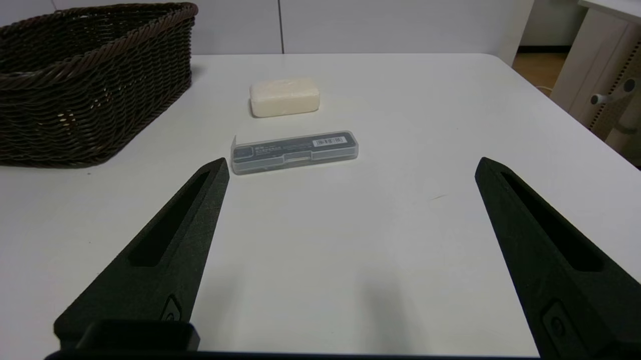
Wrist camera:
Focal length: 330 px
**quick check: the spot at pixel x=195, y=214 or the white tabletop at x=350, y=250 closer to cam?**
the spot at pixel x=195, y=214

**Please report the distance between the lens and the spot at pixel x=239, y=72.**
58.9 centimetres

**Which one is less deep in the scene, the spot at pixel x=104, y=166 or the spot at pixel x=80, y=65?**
the spot at pixel x=80, y=65

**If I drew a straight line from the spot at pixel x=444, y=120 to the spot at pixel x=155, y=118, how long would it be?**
39.4 centimetres

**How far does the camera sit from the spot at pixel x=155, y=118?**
45.1 centimetres

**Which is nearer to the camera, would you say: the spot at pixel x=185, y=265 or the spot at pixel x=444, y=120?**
the spot at pixel x=185, y=265

